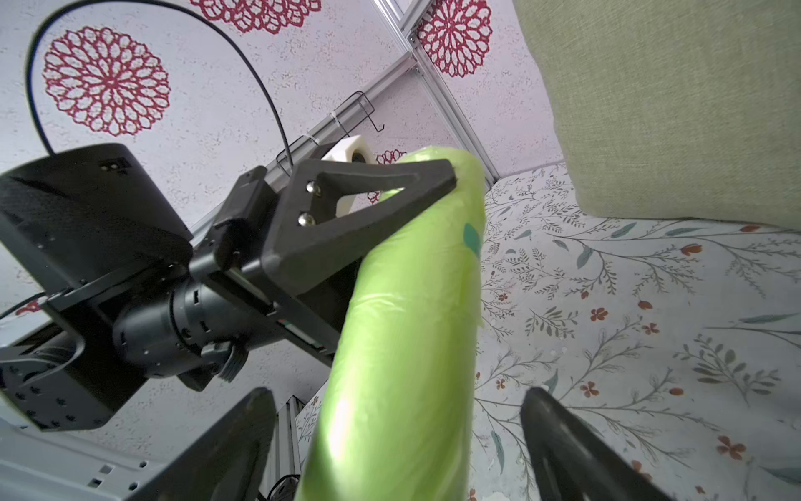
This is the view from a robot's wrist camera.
gripper move toward the green cushion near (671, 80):
right: 21.3 centimeters, up: 9.8 centimeters, forward: 18.8 centimeters
lateral move to align with the green roll:
left: 0.2 centimeters
